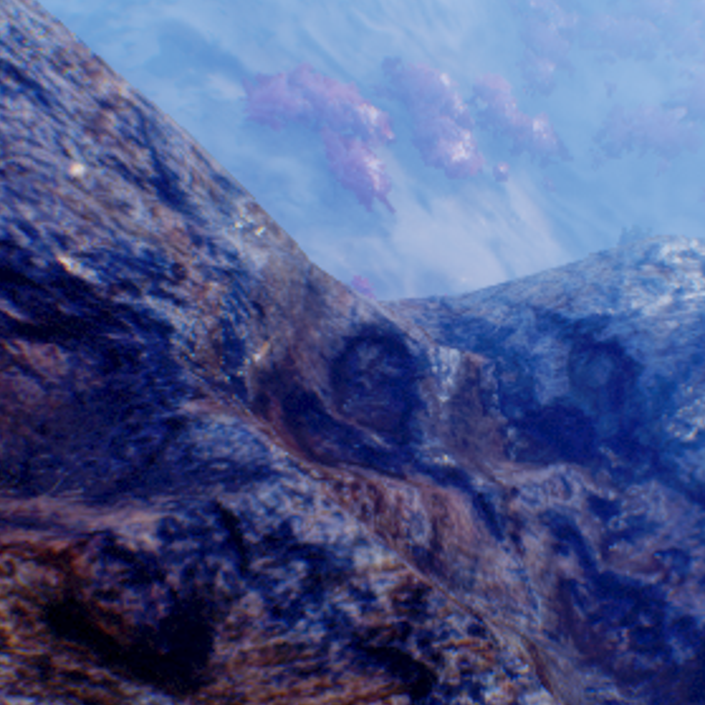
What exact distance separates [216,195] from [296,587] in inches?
87.6

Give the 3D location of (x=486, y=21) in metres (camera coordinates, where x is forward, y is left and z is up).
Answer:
(17.73, -3.08, 7.50)

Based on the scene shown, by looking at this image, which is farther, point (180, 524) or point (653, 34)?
point (653, 34)

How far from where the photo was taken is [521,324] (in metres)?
6.12

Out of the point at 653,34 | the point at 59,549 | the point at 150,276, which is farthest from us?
the point at 653,34

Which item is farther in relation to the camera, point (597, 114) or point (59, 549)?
point (597, 114)

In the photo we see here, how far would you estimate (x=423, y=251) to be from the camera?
13.4 m

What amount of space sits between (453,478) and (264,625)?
76.2 inches

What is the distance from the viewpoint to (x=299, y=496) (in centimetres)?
331

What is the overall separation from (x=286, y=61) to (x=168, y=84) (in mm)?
2243

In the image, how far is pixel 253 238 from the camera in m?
4.34

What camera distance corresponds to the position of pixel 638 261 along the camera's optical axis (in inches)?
257

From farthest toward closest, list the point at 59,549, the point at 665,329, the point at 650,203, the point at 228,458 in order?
the point at 650,203 → the point at 665,329 → the point at 228,458 → the point at 59,549

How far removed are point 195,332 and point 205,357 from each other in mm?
136

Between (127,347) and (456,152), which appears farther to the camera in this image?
(456,152)

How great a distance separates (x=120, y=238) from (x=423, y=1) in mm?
15236

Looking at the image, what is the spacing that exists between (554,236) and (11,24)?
13340mm

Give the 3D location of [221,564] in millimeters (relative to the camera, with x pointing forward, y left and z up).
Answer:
(2933, 422, -721)

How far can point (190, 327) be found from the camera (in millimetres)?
3679

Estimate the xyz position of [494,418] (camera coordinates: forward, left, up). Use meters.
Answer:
(5.53, -1.01, -0.45)

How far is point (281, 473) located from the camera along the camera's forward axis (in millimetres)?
3376

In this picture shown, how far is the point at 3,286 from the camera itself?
10.7 ft

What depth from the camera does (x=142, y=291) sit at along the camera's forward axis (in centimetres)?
361
